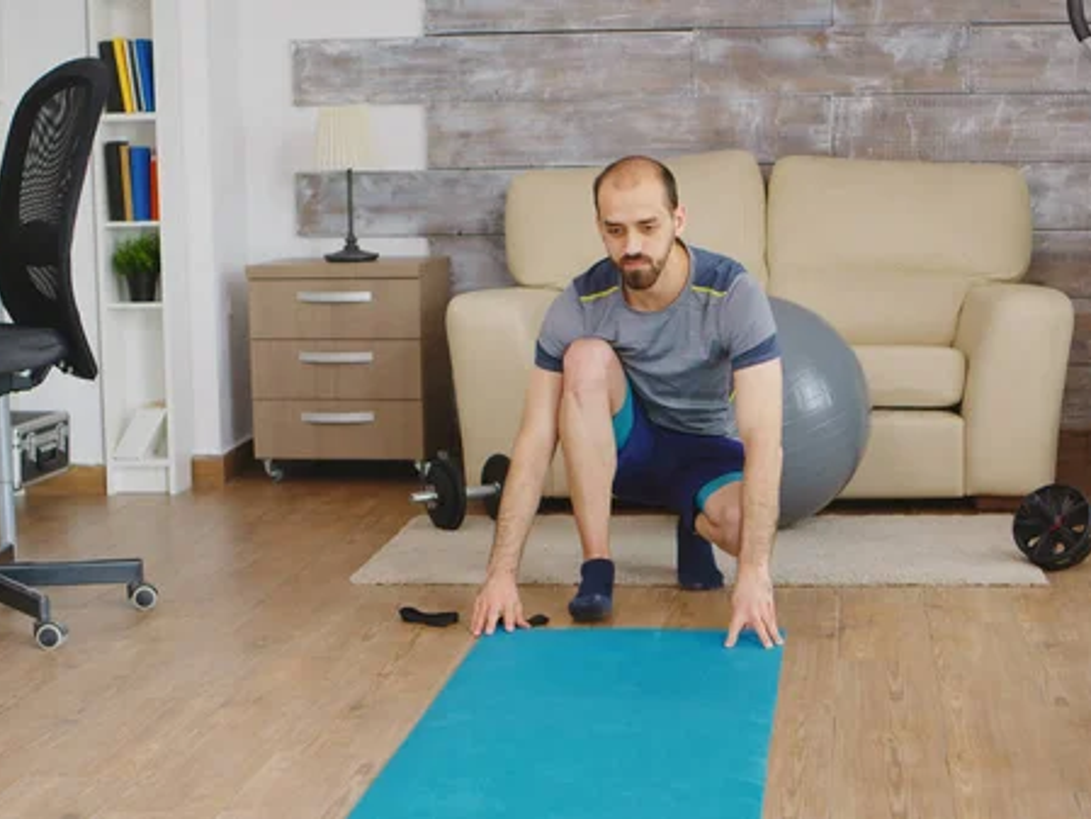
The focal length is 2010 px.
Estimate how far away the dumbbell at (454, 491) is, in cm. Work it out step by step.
Opposite edges: (411, 493), (502, 493)
Actual size: about 22.4 cm
Size in pixels = 502 - 411 = 91 px
Depth = focal length * actual size / size in pixels = 2010 * 22.4 / 91 = 494.8 cm
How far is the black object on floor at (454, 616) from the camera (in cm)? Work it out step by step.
Opposite edges: (398, 614), (549, 623)
Actual size: about 30.0 cm
Size in pixels = sqrt((549 - 398)^2 + (623 - 614)^2) = 151 px
Depth = focal length * actual size / size in pixels = 2010 * 30.0 / 151 = 399.3 cm
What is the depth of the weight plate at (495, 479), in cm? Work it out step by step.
Opposite edges: (503, 453), (489, 516)
Actual size: about 16.2 cm
Size in pixels = sqrt((503 - 489)^2 + (516 - 453)^2) = 65 px
Depth = focal length * actual size / size in pixels = 2010 * 16.2 / 65 = 501.0 cm
